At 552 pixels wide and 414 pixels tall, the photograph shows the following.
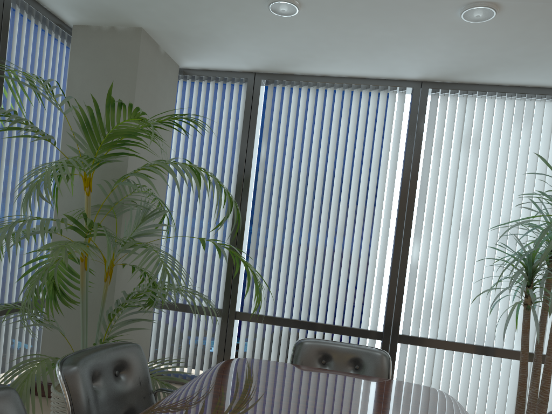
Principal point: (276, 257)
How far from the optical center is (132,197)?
392 cm

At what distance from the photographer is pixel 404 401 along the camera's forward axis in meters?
2.40

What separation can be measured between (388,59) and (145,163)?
2187 millimetres

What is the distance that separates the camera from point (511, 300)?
4.22 meters

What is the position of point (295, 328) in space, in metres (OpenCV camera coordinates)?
(0.18, 0.66, 4.44)

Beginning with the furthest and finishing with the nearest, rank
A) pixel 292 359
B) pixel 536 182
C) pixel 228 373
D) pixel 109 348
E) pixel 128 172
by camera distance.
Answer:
pixel 536 182 → pixel 128 172 → pixel 292 359 → pixel 228 373 → pixel 109 348

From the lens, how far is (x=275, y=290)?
4.54 metres

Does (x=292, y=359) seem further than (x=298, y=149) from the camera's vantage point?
No

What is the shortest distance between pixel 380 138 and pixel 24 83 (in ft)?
9.46

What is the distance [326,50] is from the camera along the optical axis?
12.4ft

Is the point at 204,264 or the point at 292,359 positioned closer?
the point at 292,359

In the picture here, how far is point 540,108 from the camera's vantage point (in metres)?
4.13

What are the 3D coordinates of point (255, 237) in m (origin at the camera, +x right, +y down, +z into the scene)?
(-0.20, -0.19, 4.57)

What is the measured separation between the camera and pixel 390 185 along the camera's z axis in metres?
4.37

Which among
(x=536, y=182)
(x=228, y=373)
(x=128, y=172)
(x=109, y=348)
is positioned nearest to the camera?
(x=109, y=348)

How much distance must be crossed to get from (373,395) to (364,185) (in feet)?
7.91

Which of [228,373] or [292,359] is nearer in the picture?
[228,373]

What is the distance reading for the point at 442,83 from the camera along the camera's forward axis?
417 cm

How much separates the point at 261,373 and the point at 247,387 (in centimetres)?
27

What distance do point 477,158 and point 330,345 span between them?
2.29 meters

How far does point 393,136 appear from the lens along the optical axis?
437 cm

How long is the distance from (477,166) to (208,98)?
2598 mm

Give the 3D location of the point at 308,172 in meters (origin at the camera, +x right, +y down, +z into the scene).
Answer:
(0.31, -0.81, 4.54)
